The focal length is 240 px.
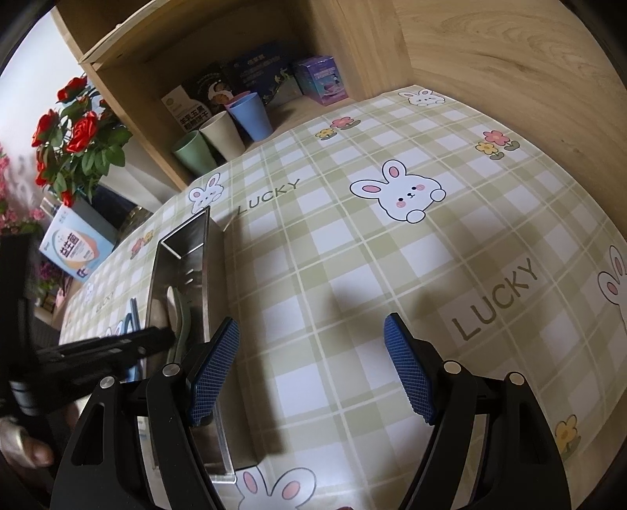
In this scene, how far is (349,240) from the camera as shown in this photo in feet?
0.721

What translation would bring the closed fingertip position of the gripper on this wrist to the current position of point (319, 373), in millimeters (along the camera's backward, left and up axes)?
(-33, -7, -45)

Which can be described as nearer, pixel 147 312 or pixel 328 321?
pixel 328 321

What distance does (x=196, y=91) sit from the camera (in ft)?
1.484

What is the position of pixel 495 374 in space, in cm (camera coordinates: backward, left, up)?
(-11.3, -12.5, -7.6)

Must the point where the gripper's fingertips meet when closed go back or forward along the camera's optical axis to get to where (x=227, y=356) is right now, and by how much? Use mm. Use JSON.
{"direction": "back", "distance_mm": 31}

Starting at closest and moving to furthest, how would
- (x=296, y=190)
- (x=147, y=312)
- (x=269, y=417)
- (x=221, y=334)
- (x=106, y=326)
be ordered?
(x=221, y=334), (x=269, y=417), (x=147, y=312), (x=296, y=190), (x=106, y=326)

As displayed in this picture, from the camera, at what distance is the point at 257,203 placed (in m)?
0.309

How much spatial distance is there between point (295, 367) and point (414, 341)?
11.0 cm

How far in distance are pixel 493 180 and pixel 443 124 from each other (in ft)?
0.441

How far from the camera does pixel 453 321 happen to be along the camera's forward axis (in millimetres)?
146

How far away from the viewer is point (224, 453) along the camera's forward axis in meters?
0.112

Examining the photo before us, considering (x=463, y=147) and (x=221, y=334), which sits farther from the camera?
(x=463, y=147)

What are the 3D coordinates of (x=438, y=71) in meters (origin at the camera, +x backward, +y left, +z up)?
(-0.292, -0.237, 0.346)

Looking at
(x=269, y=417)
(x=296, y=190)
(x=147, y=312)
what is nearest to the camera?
(x=269, y=417)

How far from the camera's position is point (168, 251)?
0.294 m

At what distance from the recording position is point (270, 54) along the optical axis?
1.588ft

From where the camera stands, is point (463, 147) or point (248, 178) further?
point (248, 178)

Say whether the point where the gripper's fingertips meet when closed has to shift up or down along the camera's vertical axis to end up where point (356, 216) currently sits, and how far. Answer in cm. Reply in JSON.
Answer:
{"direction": "up", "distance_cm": 7.9}

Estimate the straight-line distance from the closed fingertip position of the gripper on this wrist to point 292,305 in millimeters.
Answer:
76

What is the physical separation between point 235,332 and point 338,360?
0.086 metres

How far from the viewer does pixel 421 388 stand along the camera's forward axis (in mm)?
68

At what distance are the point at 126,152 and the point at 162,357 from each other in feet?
1.326

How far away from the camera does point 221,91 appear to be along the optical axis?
47.5 centimetres

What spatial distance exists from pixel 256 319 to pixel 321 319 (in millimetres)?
61

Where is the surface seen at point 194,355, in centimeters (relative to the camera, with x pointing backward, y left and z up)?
(-8.2, 4.5, -3.7)

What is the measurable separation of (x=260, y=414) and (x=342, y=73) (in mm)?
603
